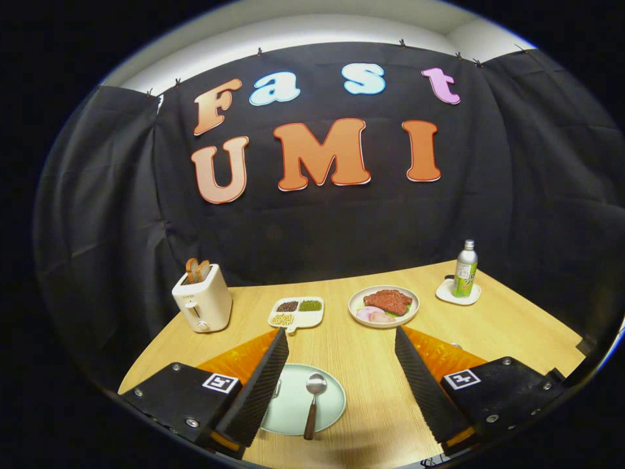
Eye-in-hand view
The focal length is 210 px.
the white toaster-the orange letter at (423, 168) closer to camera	The white toaster.
